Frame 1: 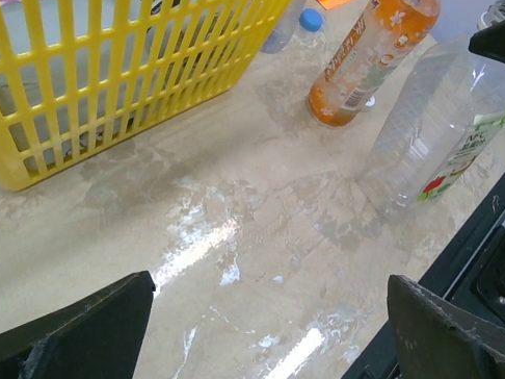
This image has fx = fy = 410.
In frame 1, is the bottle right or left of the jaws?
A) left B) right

B

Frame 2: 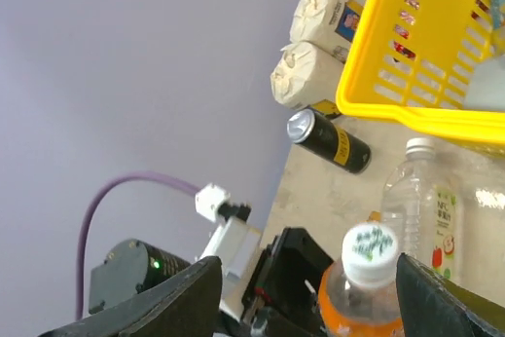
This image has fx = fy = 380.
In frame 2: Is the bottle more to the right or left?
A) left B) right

B

